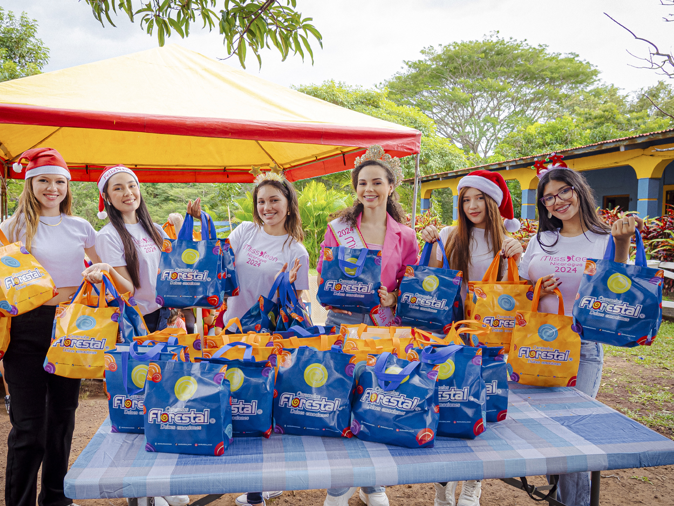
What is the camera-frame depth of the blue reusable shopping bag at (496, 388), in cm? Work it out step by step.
Opposite edges: (492, 347), (497, 421)
Real size parallel to the image plane ≈ 30.8 cm
Size in the image = √((497 − 492)² + (421 − 347)²) = 74 px
Focal length ≈ 450 px
Depth = focal length × real size / size in the image = 450 × 30.8 / 74 = 187.3 cm
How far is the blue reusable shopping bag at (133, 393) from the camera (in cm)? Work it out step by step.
Opposite edges: (135, 342), (135, 432)
Real size parallel to the image plane ≈ 34.2 cm
Size in the image = 432 − 342 = 90 px
Depth = focal length × real size / size in the image = 450 × 34.2 / 90 = 171.0 cm
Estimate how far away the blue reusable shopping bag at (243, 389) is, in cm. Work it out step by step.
Opposite edges: (243, 342), (243, 436)
Real size parallel to the image plane ≈ 35.4 cm
Size in the image = 436 − 342 = 94 px
Depth = focal length × real size / size in the image = 450 × 35.4 / 94 = 169.5 cm
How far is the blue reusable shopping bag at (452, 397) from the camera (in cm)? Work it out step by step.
Opposite edges: (451, 344), (460, 438)
Real size parallel to the image plane ≈ 36.2 cm
Size in the image = √((460 − 451)² + (438 − 344)²) = 94 px
Depth = focal length × real size / size in the image = 450 × 36.2 / 94 = 173.3 cm
